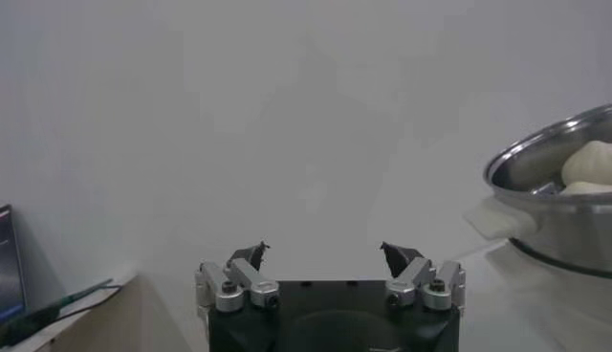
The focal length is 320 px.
| the surface at [307, 125] ↔ the surface at [181, 72] distance (m) | 0.271 |
| distance from camera to the surface at [163, 229] (m) | 0.676 |
| the surface at [154, 23] to the surface at [403, 97] dist (m) | 0.502 |
| the surface at [307, 125] observed depth (m) | 0.620 |
| depth reading for the surface at [114, 238] (m) | 0.686 |
| the surface at [403, 97] camera depth (m) | 0.599 |
| camera depth of the surface at [124, 249] (m) | 0.689 |
